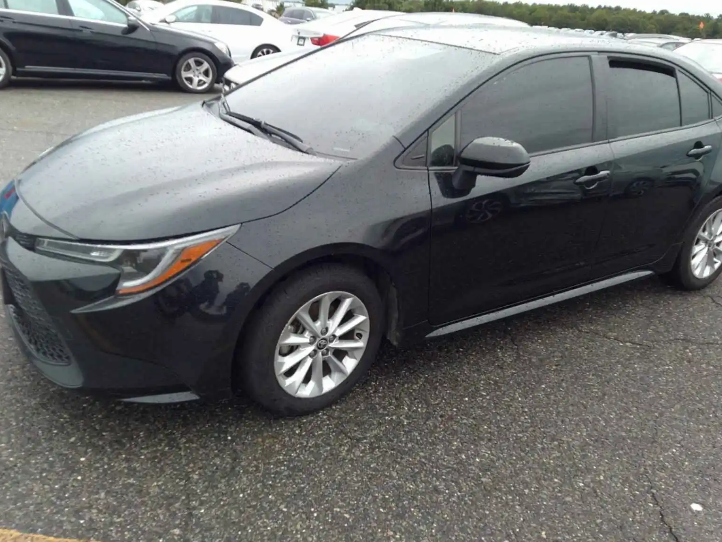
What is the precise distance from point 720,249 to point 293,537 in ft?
12.0

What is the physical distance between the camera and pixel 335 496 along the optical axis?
256 centimetres

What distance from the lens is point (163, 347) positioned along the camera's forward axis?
2538mm

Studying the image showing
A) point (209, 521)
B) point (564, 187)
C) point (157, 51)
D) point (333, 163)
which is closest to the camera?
point (209, 521)

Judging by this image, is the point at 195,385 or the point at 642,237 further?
the point at 642,237

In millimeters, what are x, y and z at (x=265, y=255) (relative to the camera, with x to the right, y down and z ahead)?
(-357, -57, 2599)

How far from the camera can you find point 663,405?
331 cm

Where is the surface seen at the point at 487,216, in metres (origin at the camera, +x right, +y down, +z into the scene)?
(0.59, -0.25, 3.21)

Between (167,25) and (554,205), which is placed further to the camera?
(167,25)

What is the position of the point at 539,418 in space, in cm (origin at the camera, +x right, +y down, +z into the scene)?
(80, 66, 313)

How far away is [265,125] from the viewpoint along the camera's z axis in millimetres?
3369

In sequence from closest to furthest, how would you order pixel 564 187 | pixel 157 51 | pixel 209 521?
pixel 209 521
pixel 564 187
pixel 157 51

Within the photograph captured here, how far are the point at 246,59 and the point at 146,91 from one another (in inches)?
92.4

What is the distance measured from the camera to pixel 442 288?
10.5 ft

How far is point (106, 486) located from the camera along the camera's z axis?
8.21ft

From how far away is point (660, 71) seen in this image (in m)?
4.03

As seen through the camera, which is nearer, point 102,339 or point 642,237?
point 102,339

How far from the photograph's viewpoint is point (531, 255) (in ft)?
11.4

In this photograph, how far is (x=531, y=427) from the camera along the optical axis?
3.06 m

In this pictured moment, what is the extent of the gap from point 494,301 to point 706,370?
124cm

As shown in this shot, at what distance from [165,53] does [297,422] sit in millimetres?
8965

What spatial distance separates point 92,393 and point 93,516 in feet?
1.47

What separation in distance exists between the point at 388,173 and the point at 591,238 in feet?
4.53
